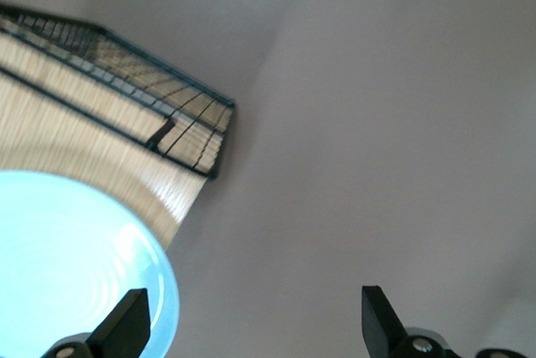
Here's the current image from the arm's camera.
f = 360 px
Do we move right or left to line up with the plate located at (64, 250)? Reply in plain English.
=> Should be left.
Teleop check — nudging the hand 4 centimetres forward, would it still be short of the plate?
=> Yep
